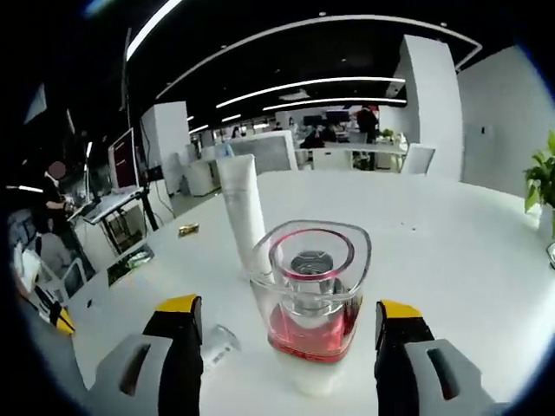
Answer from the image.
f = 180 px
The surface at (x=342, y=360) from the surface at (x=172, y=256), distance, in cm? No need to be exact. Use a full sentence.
distance from the surface at (x=342, y=360) to the surface at (x=172, y=256) is roughly 39 cm

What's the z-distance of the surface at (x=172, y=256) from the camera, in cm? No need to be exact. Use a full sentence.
Looking through the camera, the surface at (x=172, y=256) is about 35 cm away.

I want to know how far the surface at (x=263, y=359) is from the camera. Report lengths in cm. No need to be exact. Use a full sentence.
The distance between the lens and the surface at (x=263, y=359) is 15 cm.

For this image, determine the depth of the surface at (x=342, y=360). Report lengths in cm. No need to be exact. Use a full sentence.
The range from the camera to the surface at (x=342, y=360) is 14 cm.

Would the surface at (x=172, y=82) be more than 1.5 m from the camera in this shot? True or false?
True

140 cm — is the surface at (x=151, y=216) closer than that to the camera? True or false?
True

